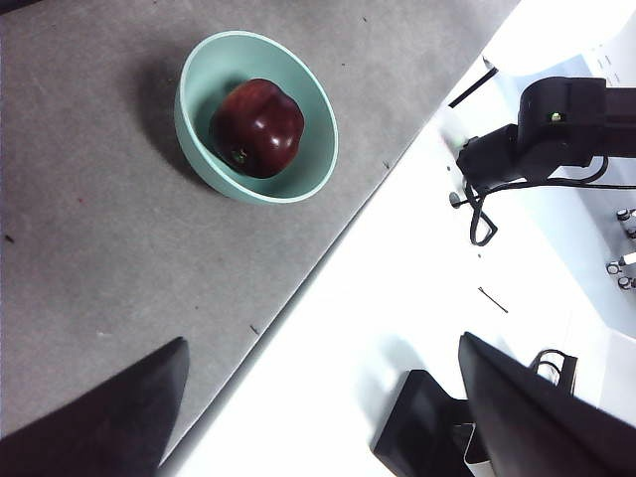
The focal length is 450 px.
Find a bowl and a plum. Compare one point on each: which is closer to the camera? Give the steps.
Bowl: pixel (320, 139), depth ≈ 34.8 cm
Plum: pixel (259, 128), depth ≈ 30.6 cm
Depths: 30.6 < 34.8
Closer to the camera: plum
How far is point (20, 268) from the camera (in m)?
0.248
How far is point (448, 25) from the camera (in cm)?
58.3
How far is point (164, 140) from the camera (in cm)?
31.6
